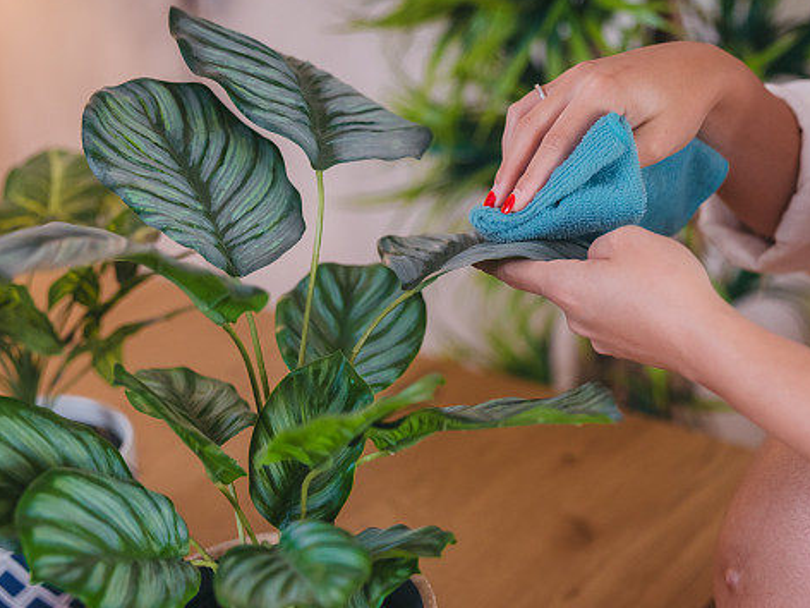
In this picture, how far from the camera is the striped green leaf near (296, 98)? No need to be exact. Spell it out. Eighty-one centimetres
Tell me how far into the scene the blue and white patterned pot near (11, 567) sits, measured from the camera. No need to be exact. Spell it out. Ninety-four centimetres
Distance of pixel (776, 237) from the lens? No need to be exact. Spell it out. One hundred nine centimetres
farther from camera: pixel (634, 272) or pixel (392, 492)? Pixel (392, 492)
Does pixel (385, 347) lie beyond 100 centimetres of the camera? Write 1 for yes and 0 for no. 0
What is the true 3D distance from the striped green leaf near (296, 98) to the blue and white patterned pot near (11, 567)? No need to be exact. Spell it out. Thirty-seven centimetres
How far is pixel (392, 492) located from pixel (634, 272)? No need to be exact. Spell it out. Forty-five centimetres
